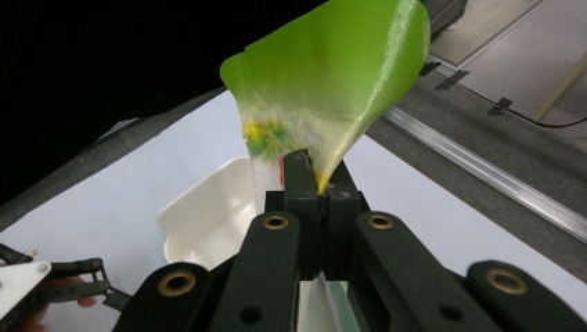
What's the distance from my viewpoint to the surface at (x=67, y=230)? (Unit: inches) Around 16.3 inches.
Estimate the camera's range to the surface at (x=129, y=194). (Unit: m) It's about 0.442 meters away.
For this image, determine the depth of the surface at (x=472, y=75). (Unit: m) Roughly 1.502 meters from the viewpoint.
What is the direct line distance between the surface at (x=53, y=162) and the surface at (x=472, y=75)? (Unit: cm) About 196.0 centimeters apart.
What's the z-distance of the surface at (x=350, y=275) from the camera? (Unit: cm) Somewhere near 7.9 centimeters.
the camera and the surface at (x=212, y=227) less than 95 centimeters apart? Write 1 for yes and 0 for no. 1
